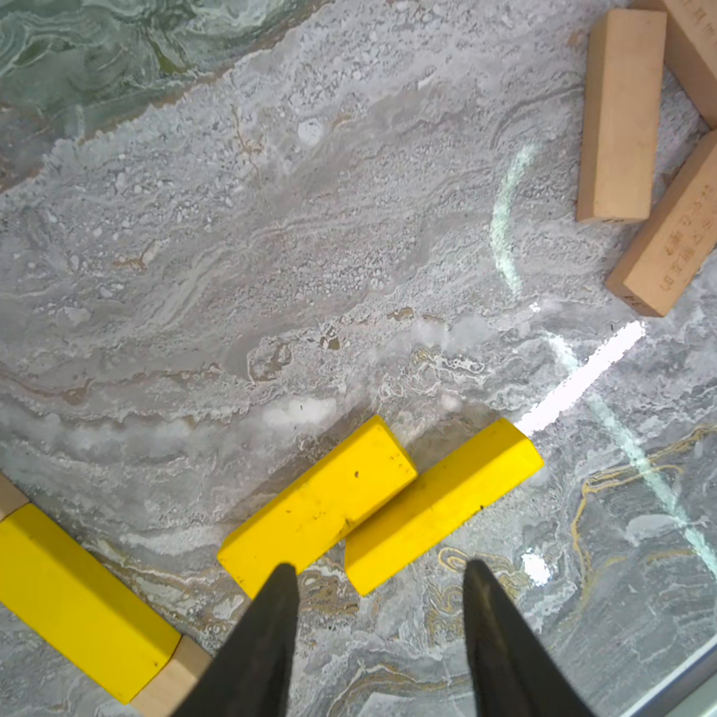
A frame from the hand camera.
From this vantage point, how far off is the bright yellow rectangular block at <29, 563>? 0.170 m
Give me the side offset to the bright yellow rectangular block at <29, 563>, measured from the fingertips. 0.149 m to the left
Tell the distance of the fingers tips to the plain tan wooden rectangular block at <627, 38>. 0.204 m
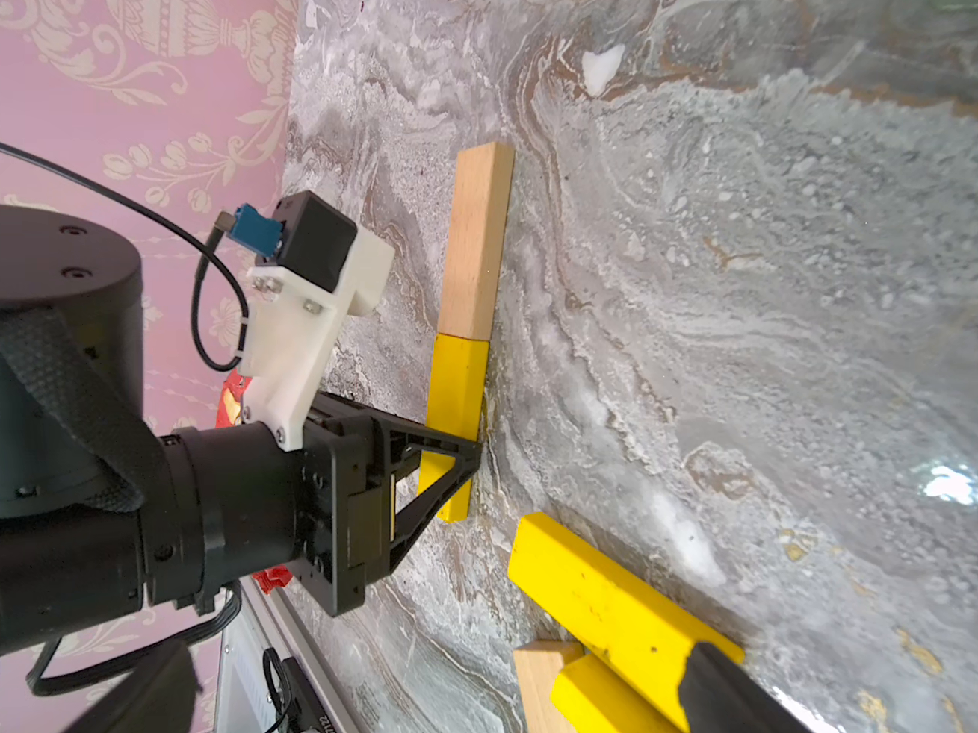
From this vantage point, how far off is the yellow block at <627, 624>? 0.182 m
Give me the side offset to the yellow block at <627, 624>, measured from the fingertips. 0.070 m to the right
Tell the distance of the fingers tips to the wooden block at <483, 163>. 0.217 m
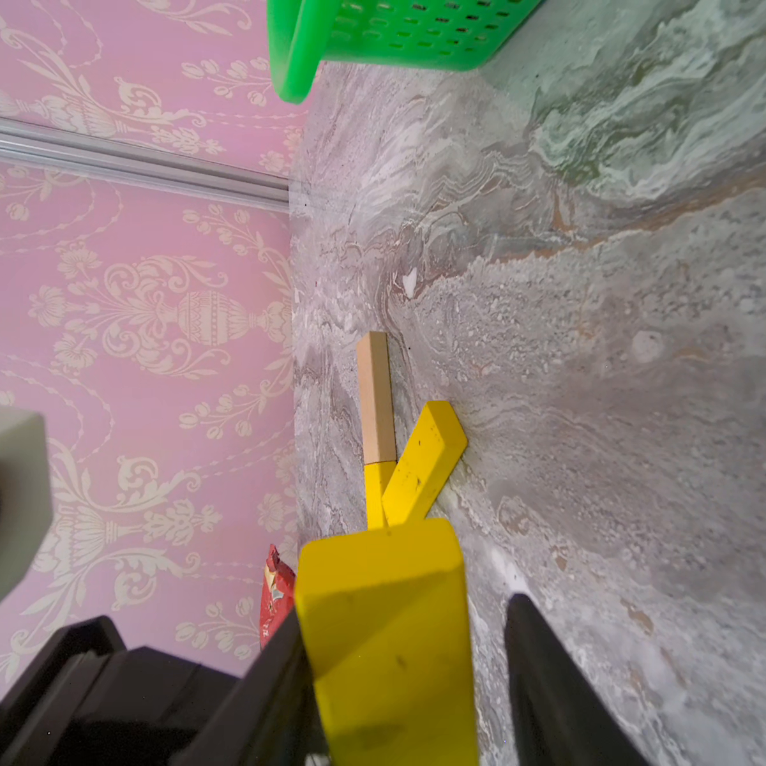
From this vantage point, how far off is the tan wood building block at <371, 346>? 0.318 m
Give me the side offset to the tan wood building block at <371, 346>, measured from the fingertips. 0.029 m to the left
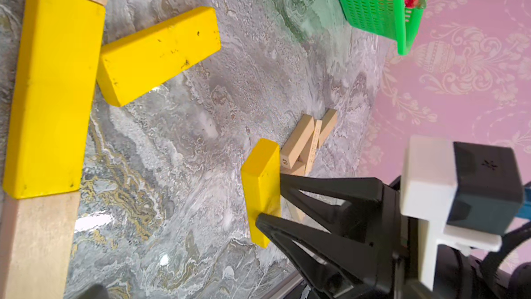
From this vantage point, how far off is the wood block at <261, 176>? 0.193 m
Give me the side offset to the wood block at <261, 176>, measured from the fingertips. 0.003 m to the right
